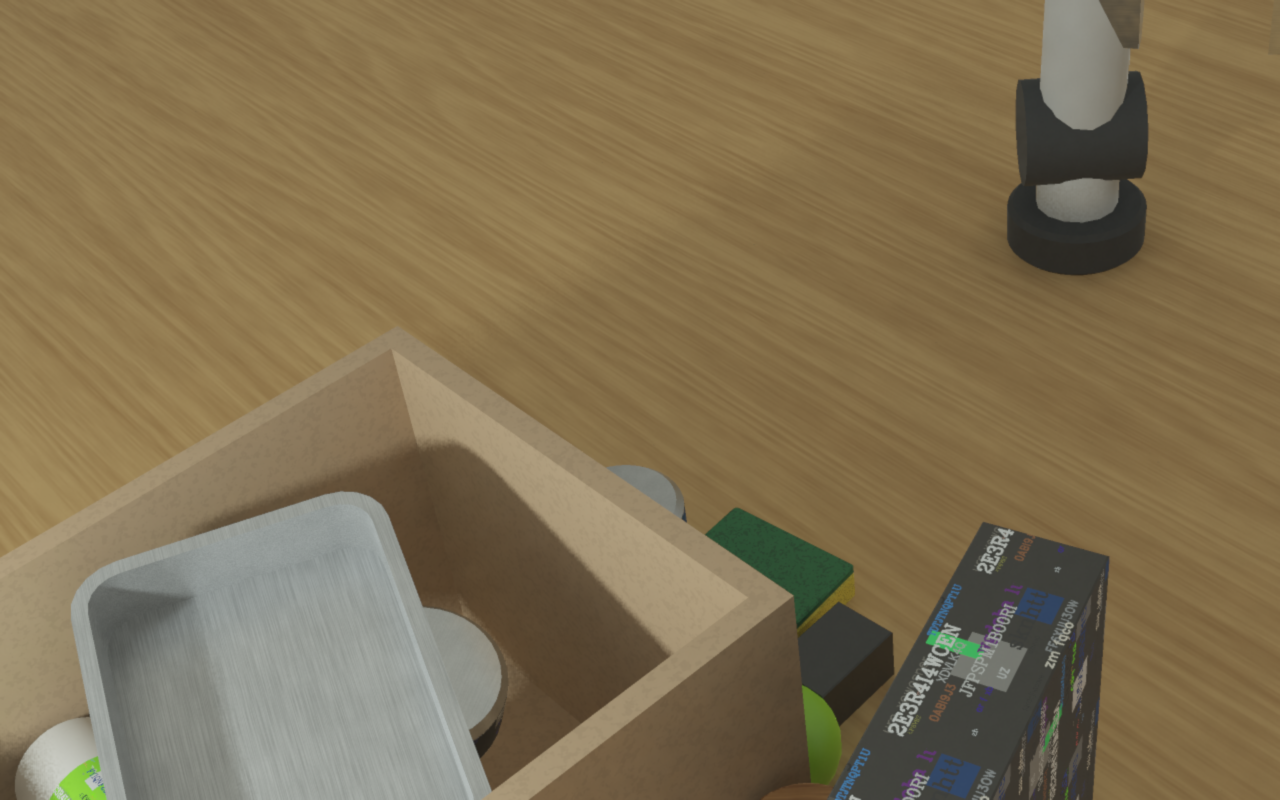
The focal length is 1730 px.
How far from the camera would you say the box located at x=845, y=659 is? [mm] 958
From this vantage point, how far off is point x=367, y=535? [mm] 858
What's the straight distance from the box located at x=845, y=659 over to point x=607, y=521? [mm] 206
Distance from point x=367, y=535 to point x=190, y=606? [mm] 92
